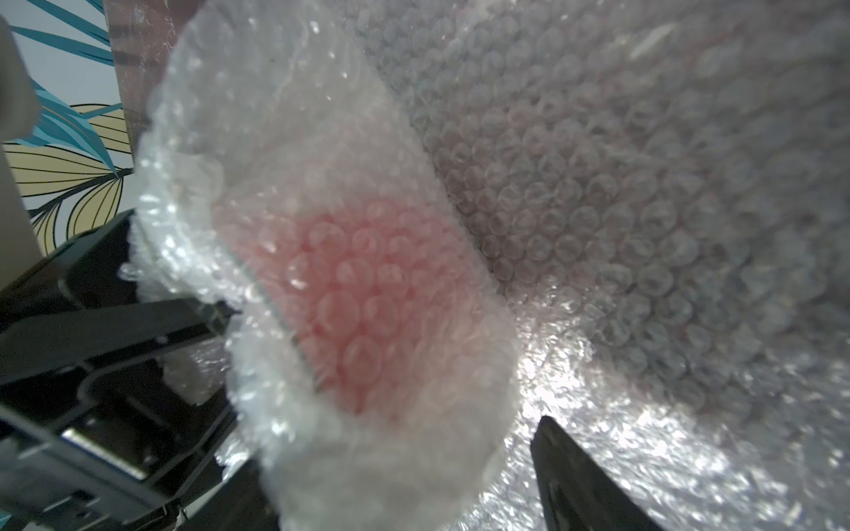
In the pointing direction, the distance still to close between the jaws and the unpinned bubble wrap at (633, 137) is 4.1 centimeters.
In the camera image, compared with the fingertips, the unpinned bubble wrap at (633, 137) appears higher.
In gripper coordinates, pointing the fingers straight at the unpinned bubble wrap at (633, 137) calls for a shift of 6.9 centimeters right and 7.8 centimeters up.
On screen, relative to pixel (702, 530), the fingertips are higher.
